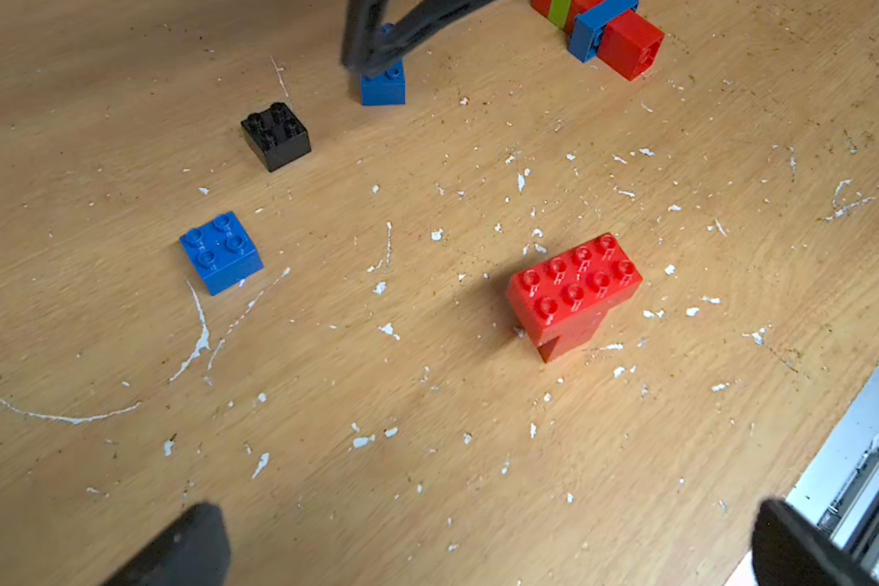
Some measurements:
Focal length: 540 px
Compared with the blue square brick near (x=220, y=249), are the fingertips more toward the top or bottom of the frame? bottom
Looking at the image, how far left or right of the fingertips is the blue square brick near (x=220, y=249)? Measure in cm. left by 14.2
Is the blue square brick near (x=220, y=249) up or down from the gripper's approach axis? down
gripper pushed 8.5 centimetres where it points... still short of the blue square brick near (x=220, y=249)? yep
